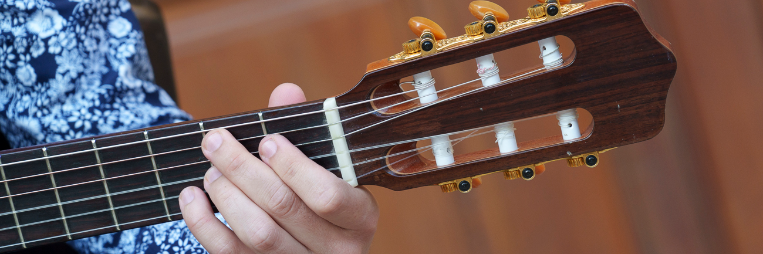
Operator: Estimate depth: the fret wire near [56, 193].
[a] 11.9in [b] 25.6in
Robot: a
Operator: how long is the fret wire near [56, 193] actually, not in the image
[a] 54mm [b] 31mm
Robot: a
